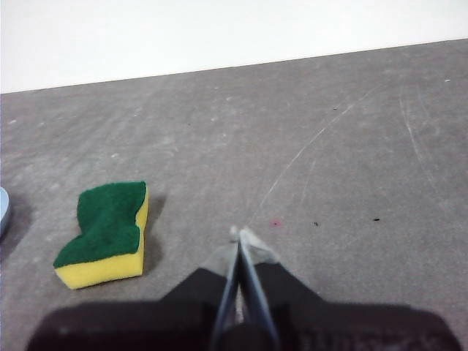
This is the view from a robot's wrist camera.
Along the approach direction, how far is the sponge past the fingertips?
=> 0.125 m.
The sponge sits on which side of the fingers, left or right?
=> Left.
